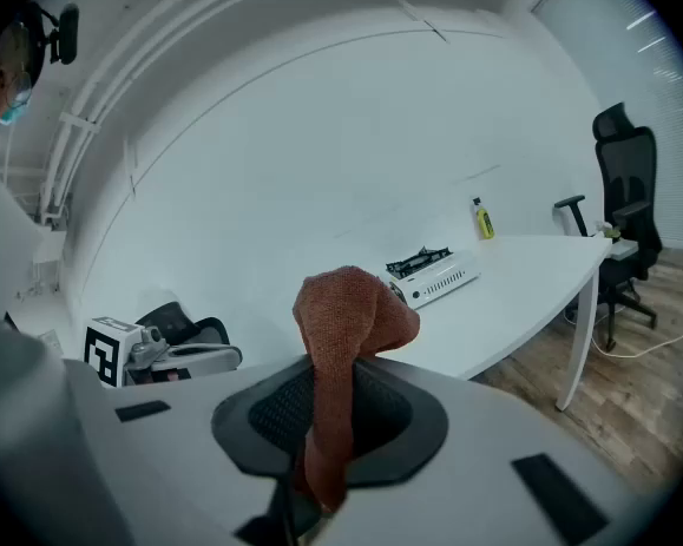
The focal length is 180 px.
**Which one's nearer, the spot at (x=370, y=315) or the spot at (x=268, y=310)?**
the spot at (x=370, y=315)

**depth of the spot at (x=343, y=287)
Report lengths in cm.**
approximately 10.1 cm

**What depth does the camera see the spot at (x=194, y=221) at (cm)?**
approximately 83.2 cm

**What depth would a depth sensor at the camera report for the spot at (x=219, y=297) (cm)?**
approximately 90.7 cm

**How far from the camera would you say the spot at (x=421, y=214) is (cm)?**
approximately 78.3 cm

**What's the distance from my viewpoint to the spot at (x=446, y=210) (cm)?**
approximately 77.4 cm

